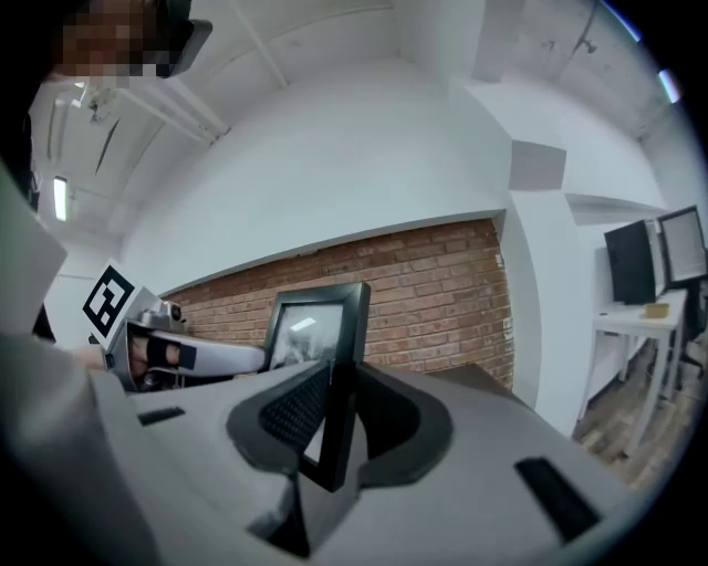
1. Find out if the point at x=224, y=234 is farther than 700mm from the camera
Yes
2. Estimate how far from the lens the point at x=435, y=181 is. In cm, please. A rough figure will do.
The depth is 62cm.
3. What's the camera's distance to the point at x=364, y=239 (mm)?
Roughly 809mm from the viewpoint.
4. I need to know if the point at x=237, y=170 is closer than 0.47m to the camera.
No
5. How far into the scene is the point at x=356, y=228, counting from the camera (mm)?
Roughly 683mm.
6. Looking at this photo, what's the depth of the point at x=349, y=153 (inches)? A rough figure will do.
Roughly 28in.
